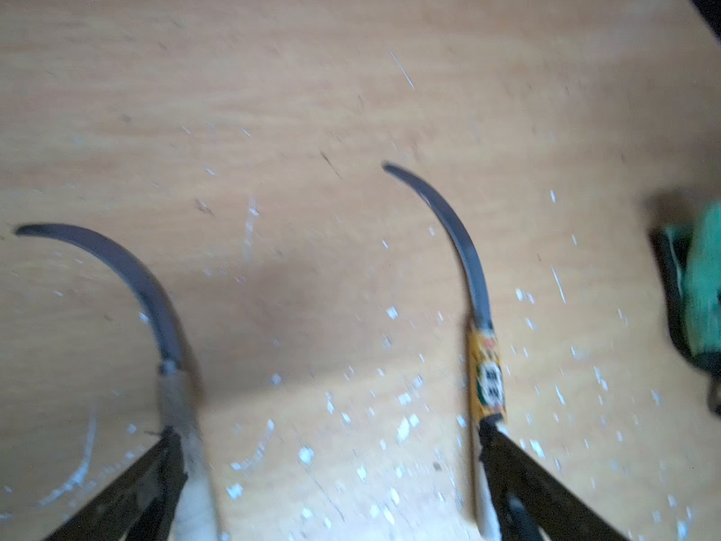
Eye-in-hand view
**Question:** How far must I translate sideways so my jaws align with the blade near column 448, row 217 in m? Tell me briefly.
**Answer:** Approximately 0.113 m right.

**Question:** Can you tell how far the blade near column 448, row 217 is from the camera in m? Tell me briefly.
**Answer:** The blade near column 448, row 217 sits about 0.283 m away.

